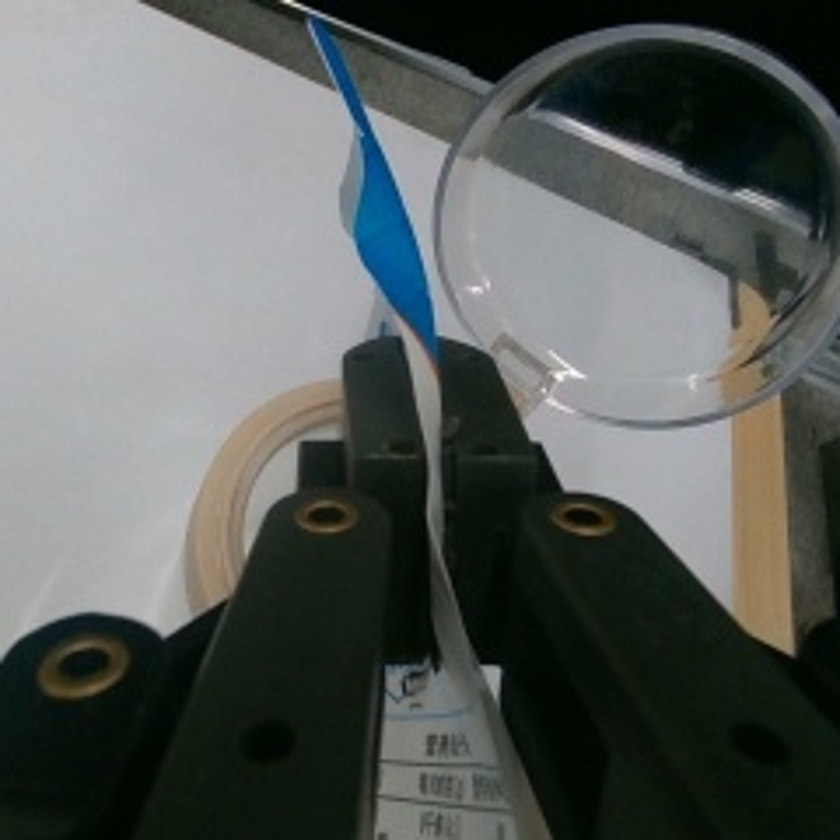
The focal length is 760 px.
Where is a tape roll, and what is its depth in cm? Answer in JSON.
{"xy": [302, 411], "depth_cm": 16.8}
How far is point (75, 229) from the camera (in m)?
0.284
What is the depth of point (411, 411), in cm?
10.3
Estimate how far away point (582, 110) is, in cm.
14.7
